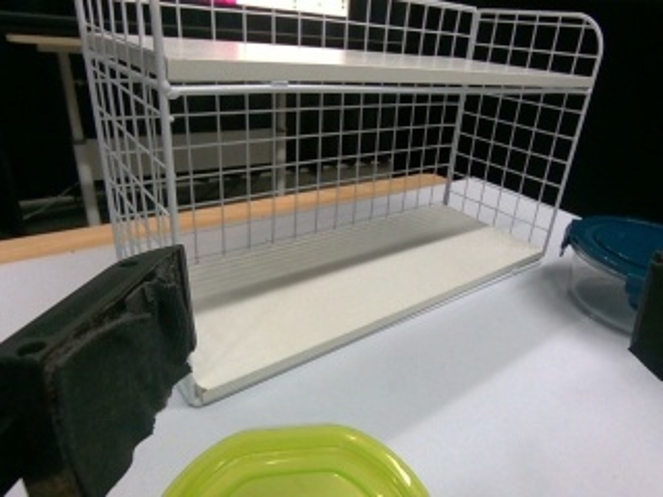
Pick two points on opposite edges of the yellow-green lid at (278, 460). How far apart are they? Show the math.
Physical size ~ 8.5 cm
Endpoints: (193, 460), (402, 460)
Size in pixels = 402 - 193 = 209 px
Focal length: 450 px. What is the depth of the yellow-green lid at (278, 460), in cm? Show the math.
Distance = focal length * physical size / size in pixels = 450 * 8.5 / 209 = 18.3 cm
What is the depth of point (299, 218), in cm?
53.9
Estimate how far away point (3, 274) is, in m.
0.376
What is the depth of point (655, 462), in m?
0.274
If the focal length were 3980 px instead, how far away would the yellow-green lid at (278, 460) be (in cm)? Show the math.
Distance = focal length * physical size / size in pixels = 3980 * 8.5 / 209 = 161.9 cm
